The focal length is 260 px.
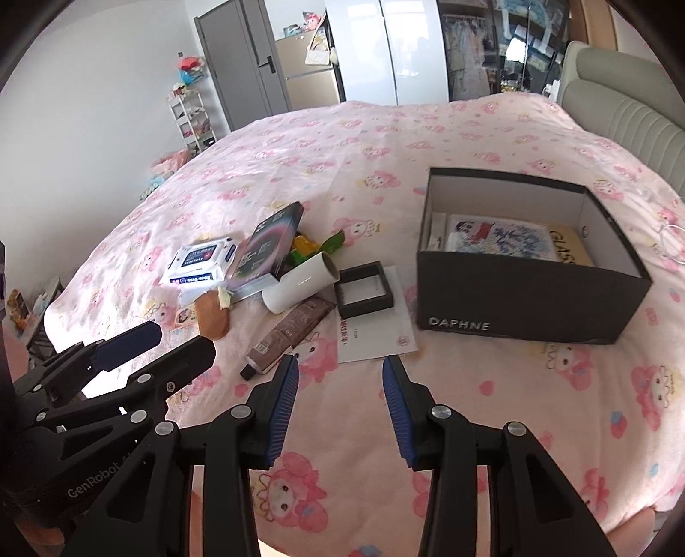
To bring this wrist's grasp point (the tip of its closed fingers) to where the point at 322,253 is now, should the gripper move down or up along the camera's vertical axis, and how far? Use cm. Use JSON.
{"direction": "up", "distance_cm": 8.5}

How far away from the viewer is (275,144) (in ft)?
2.898

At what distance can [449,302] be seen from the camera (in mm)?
262

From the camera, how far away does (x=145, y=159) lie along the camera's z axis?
5.587 ft

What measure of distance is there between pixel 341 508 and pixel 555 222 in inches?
20.46

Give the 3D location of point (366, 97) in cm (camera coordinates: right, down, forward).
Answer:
(20.5, -147.5, 157.9)

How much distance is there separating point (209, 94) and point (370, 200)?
2899 millimetres

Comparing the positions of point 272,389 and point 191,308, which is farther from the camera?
point 191,308

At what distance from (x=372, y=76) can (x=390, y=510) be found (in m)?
2.173

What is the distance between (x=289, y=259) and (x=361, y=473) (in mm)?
286

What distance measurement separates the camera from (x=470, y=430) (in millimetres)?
65

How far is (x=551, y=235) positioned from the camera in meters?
0.323

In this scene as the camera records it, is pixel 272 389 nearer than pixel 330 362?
Yes

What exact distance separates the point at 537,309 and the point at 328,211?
0.392m

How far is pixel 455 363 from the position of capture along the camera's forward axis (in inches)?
10.05

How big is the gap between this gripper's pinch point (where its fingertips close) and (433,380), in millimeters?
160

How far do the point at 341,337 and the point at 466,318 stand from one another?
0.144 metres

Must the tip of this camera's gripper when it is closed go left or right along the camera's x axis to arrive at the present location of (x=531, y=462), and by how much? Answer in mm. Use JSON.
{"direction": "right", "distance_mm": 54}

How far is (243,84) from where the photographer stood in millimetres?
2005

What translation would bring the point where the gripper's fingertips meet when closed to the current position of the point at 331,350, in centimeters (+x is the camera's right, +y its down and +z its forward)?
(-0.9, 2.7, 16.3)

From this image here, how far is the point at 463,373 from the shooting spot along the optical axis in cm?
24.4

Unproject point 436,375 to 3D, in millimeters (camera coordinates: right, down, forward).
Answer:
(100, 85, 250)

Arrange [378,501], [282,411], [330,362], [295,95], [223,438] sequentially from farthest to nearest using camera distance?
[295,95]
[330,362]
[378,501]
[282,411]
[223,438]

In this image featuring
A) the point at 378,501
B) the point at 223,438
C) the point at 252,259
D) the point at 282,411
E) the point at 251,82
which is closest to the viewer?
the point at 223,438

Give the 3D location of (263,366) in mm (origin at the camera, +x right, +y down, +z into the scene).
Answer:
(-84, 82, 281)

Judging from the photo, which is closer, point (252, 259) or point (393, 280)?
point (393, 280)

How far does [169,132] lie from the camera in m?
1.806
